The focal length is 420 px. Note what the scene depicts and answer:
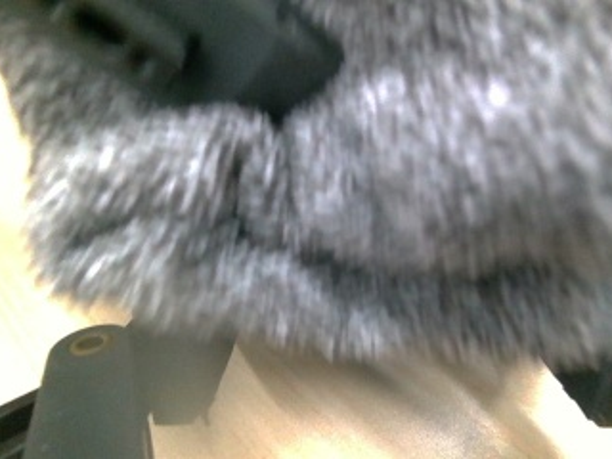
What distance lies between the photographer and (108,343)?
0.071 m

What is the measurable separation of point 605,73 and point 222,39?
0.040m

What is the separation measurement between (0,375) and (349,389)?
83 millimetres

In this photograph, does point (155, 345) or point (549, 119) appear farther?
point (155, 345)

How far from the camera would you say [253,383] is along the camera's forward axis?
0.098m

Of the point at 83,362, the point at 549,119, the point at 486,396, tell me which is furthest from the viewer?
the point at 486,396

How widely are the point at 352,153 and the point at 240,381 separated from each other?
2.73 inches

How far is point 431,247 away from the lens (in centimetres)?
5.0

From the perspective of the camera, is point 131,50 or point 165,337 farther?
point 165,337

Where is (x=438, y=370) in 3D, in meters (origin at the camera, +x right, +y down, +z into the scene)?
(0.032, 0.033, 0.096)

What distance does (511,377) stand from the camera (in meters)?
0.094

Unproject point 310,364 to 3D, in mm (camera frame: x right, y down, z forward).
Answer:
(1, 32, 99)

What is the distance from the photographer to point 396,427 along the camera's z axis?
0.091 m

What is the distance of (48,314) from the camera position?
0.112m

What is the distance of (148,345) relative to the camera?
2.97 inches

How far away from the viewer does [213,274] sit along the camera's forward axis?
5.2 cm

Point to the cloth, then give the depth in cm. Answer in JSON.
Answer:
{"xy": [414, 192], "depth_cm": 5.0}

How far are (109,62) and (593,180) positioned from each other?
54 mm
